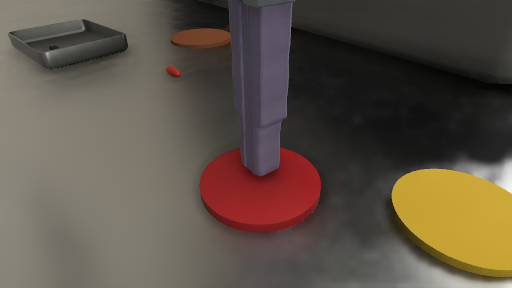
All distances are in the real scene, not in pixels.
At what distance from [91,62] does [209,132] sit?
24.1cm

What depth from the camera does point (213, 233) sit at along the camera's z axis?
6.92 inches

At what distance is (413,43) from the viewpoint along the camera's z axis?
0.355 meters

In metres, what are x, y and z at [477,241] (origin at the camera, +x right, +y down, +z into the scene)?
(0.112, 0.049, 0.163)

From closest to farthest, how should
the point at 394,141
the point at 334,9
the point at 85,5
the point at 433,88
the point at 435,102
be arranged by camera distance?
the point at 394,141, the point at 435,102, the point at 433,88, the point at 334,9, the point at 85,5

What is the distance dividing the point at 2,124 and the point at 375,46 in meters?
0.403

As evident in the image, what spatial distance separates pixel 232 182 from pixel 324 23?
329 millimetres

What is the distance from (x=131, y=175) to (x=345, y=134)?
0.536 ft

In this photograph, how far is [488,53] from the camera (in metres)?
0.300

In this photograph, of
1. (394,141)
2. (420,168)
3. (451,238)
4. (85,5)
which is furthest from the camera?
(85,5)

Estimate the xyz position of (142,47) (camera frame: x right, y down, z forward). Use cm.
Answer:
(-16.1, -13.7, 45.7)

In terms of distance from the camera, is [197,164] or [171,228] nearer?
[171,228]

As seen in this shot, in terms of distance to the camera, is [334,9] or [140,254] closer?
[140,254]

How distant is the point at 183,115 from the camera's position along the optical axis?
11.34 inches

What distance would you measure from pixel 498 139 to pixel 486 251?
131mm

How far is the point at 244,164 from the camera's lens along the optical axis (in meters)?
0.205

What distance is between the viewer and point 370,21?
0.385 meters

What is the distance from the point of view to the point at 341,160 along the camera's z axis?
0.753 feet

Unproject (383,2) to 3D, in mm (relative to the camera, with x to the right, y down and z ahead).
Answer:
(144, -159, 364)

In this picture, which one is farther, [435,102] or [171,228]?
[435,102]

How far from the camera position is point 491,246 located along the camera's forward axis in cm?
16.0

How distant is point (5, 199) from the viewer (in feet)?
0.656

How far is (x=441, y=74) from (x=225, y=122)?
25.5 centimetres
